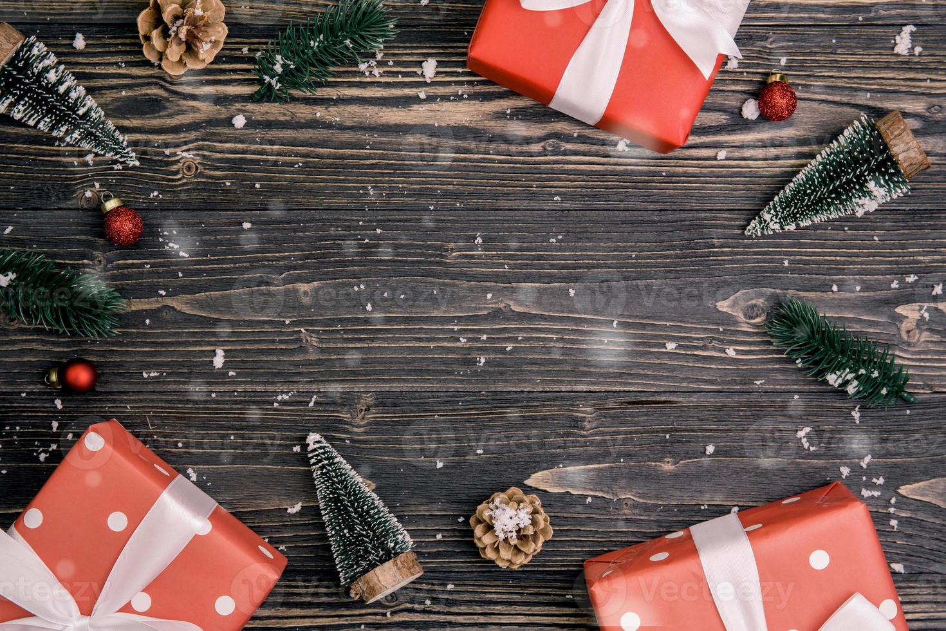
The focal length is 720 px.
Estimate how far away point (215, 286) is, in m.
0.394
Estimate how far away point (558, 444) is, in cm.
39.7
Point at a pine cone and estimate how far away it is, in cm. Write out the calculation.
Location: (510, 528)
Opposite edges: (480, 555), (541, 501)
Size in pixels = √((541 - 480)² + (555 - 501)²) = 81 px
Real size ≈ 4.2 cm
Distance = focal length × real size / size in pixels = 720 × 4.2 / 81 = 37.3 cm
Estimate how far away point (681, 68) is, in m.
0.356
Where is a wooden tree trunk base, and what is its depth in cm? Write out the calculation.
Location: (387, 578)
Opposite edges: (351, 596), (417, 562)
Size in pixels = √((417 - 351)² + (596 - 562)²) = 74 px
Real size ≈ 3.7 cm
Distance = focal length × real size / size in pixels = 720 × 3.7 / 74 = 36.0 cm
